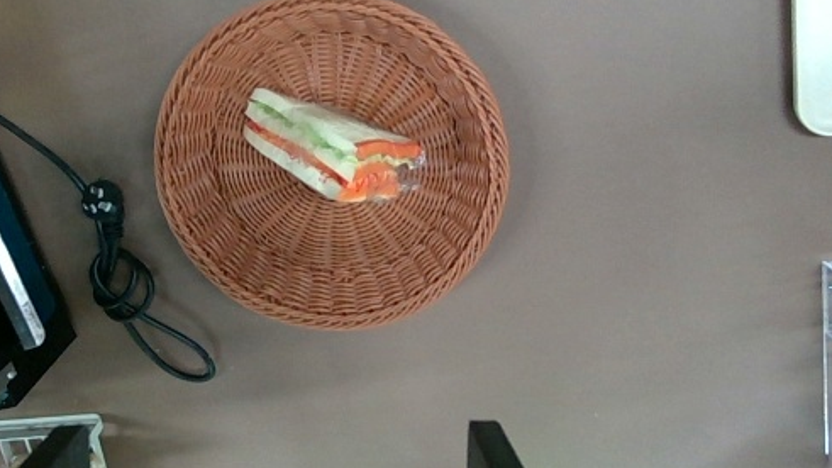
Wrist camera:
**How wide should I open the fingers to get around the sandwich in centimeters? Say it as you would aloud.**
six centimetres

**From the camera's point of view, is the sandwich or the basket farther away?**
the basket

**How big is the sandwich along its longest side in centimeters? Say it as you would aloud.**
fifteen centimetres

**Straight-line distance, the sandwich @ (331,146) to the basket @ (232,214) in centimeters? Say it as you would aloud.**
fifteen centimetres

